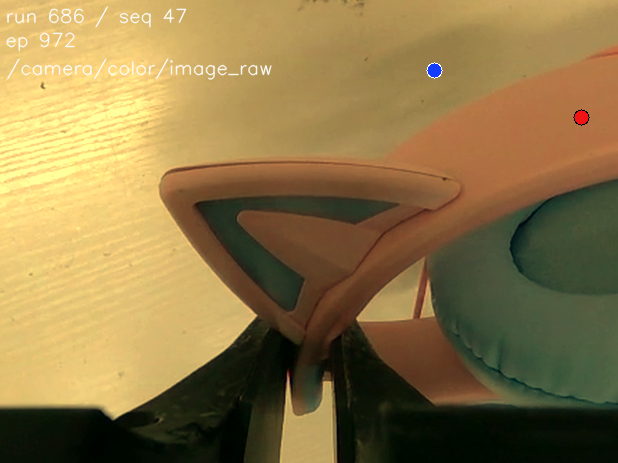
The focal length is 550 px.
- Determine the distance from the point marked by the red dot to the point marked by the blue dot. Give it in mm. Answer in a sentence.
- distance from the point marked by the red dot to the point marked by the blue dot is roughly 138 millimetres
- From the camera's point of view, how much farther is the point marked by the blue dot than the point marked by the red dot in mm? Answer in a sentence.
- The difference in camera distance, the point marked by the blue dot minus the point marked by the red dot, is 130 millimetres.
